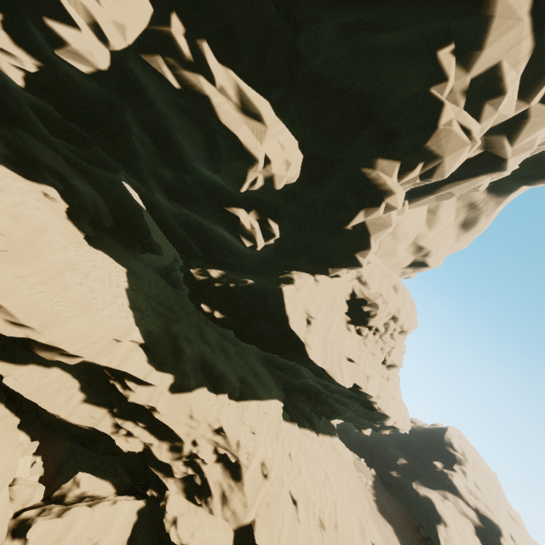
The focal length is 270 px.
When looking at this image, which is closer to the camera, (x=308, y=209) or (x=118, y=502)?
(x=118, y=502)

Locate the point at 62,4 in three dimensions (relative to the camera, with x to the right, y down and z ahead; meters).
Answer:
(-6.22, -7.93, 8.07)

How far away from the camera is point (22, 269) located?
9.80 meters

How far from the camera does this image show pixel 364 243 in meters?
16.1

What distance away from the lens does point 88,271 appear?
1259 cm

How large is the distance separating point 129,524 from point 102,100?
1760cm

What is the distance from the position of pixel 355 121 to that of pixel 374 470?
66.4 metres

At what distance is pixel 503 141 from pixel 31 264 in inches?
892

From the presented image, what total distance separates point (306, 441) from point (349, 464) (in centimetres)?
1468

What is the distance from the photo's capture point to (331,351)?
14922 millimetres

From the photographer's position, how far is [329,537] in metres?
15.4

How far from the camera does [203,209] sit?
15.0 metres

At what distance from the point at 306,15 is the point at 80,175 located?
14.1 m

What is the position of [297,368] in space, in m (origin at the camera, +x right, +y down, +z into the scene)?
(2.21, 8.43, 23.97)

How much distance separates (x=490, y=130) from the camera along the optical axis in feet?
46.1

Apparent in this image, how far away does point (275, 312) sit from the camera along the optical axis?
1524 centimetres

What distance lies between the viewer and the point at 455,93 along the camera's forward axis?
12070mm

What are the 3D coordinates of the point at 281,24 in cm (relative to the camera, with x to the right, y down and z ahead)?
(36, -989, 1085)

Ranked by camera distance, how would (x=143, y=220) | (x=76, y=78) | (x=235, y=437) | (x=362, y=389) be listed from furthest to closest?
(x=143, y=220) → (x=362, y=389) → (x=235, y=437) → (x=76, y=78)

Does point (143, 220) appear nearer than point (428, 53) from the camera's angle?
No

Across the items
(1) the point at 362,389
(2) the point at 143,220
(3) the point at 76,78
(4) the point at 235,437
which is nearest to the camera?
(3) the point at 76,78

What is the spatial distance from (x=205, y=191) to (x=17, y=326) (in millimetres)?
9176

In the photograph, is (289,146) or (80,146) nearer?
(289,146)
